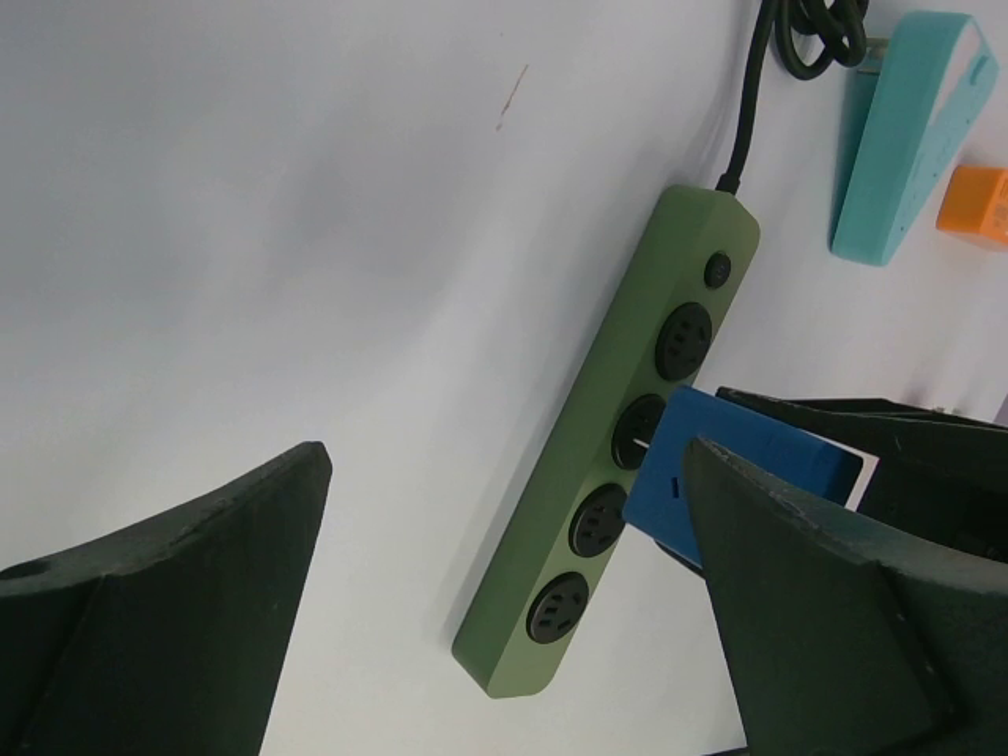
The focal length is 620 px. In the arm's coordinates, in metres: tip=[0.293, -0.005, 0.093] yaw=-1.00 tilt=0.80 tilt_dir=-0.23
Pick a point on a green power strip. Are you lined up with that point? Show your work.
Green power strip: pixel (695, 252)
Going straight down, the gripper lands at: (368, 357)
Error right in the picture ≈ 0.138 m
Error up in the picture ≈ 0.022 m
Picture right, in the arm's axes = (cos(yaw), sin(yaw)) = (cos(-1.00), sin(-1.00)) = (0.540, -0.841)
Picture up, in the arm's axes = (-sin(yaw), cos(yaw)) = (0.841, 0.540)
Move = error right · picture right + error up · picture up = 0.138 · (0.540, -0.841) + 0.022 · (0.841, 0.540) = (0.093, -0.104) m
New position = tip + move = (0.293, -0.005) + (0.093, -0.104) = (0.386, -0.109) m
Length of the move = √(0.093² + (-0.104)²) = 0.140 m
Lined up (within 0.02 m)? 0.140 ≥ 0.02, so no
